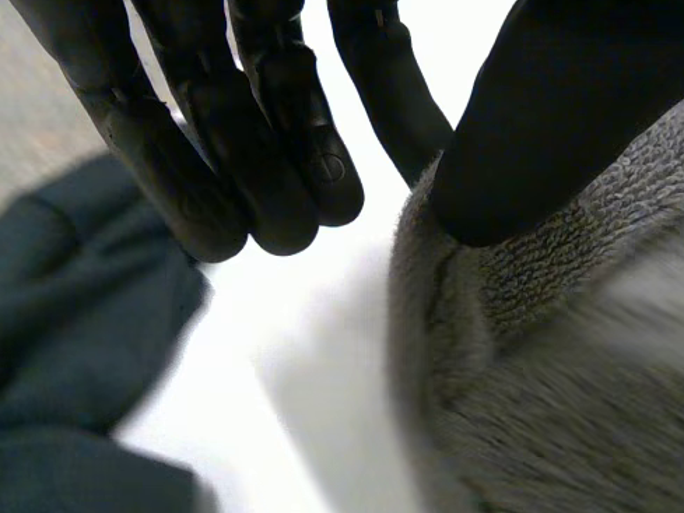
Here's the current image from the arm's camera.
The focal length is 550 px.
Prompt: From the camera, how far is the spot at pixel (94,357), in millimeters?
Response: Roughly 218 mm.

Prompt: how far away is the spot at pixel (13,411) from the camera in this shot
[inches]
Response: Its depth is about 7 in.

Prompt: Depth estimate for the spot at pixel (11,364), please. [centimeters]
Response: The camera is 21 cm from the spot at pixel (11,364).

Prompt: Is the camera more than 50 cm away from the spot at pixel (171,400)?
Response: no

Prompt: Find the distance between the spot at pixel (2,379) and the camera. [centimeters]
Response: It's about 21 cm away.

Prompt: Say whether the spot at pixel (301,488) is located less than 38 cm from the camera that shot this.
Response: yes

